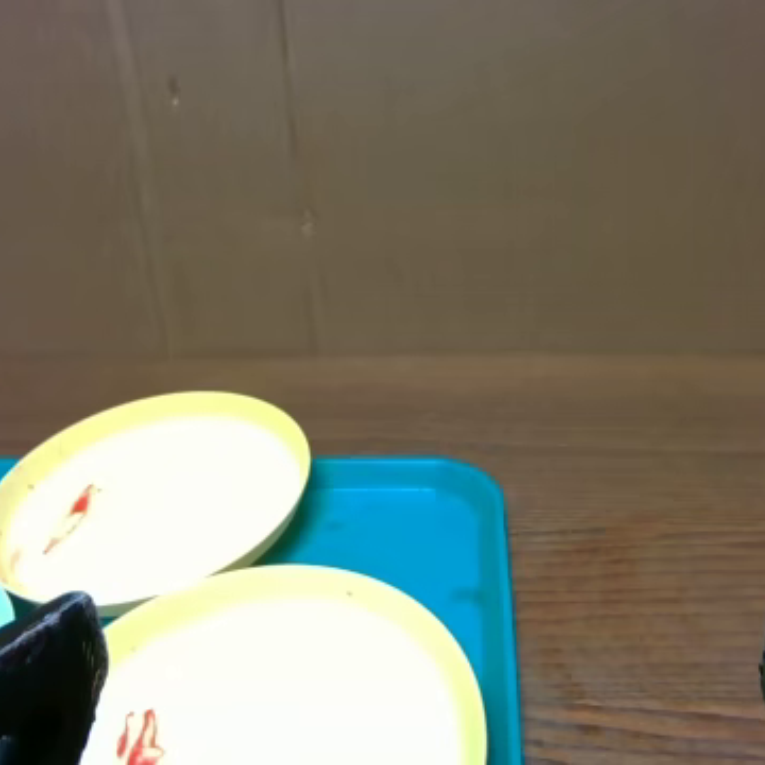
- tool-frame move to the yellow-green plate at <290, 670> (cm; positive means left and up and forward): 6.4, -17.6, 15.4
